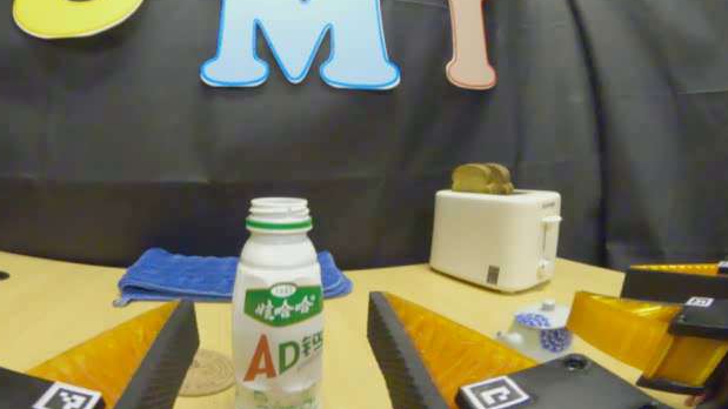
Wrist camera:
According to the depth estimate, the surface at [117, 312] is 41.2 centimetres from the camera.
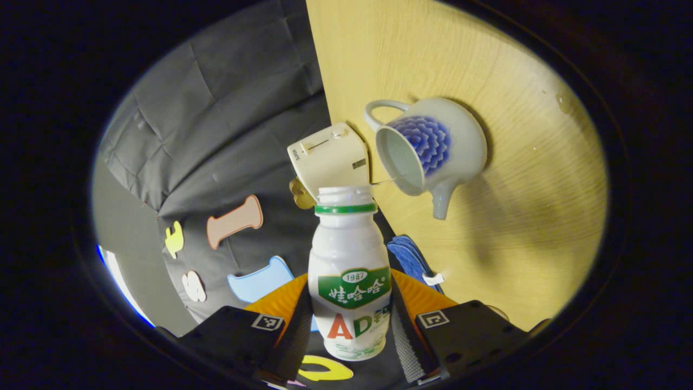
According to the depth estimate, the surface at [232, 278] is 50.1 centimetres from the camera.
